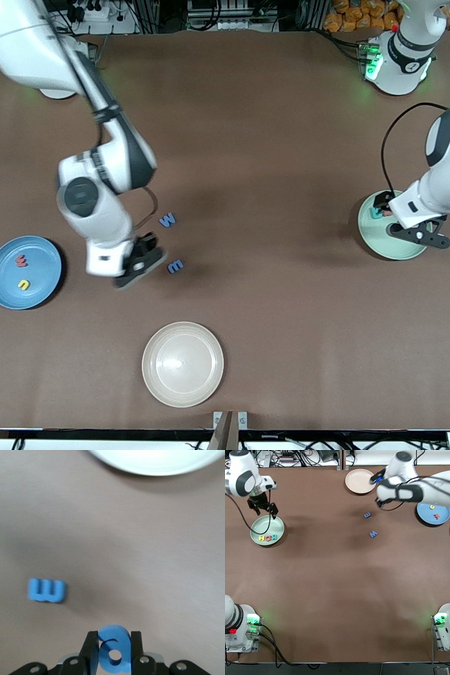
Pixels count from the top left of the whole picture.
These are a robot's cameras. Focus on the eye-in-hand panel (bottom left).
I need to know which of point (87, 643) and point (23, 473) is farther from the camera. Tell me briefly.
Point (23, 473), by depth.
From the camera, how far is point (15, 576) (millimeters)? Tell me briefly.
It's roughly 250 mm from the lens.
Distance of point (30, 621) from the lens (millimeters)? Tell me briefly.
Depth: 248 mm.
